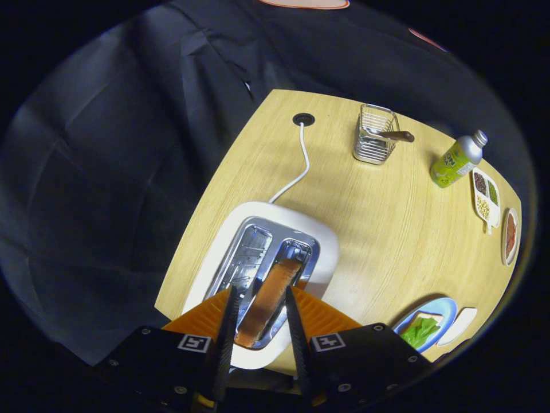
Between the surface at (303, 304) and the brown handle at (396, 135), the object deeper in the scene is the brown handle at (396, 135).
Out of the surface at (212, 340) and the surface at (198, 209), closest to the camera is the surface at (212, 340).
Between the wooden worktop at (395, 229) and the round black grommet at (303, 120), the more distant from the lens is the round black grommet.
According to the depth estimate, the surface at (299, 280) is 162mm from the camera.
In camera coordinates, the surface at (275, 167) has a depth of 400mm.
